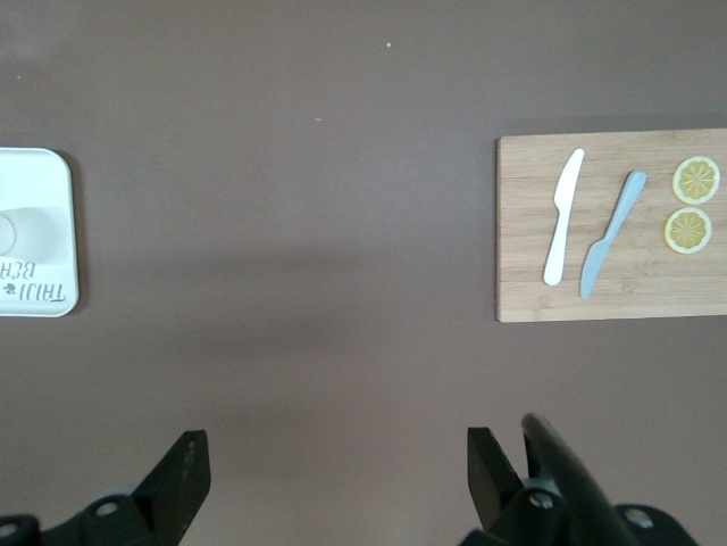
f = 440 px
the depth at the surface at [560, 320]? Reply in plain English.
Roughly 57.9 cm from the viewpoint.

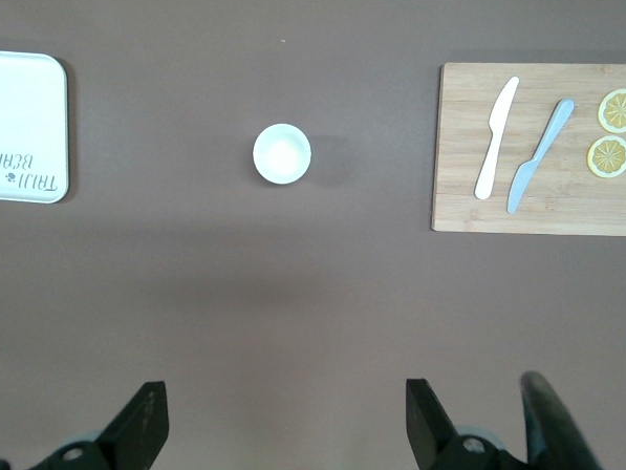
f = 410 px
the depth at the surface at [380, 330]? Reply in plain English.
Roughly 64.4 cm from the viewpoint.

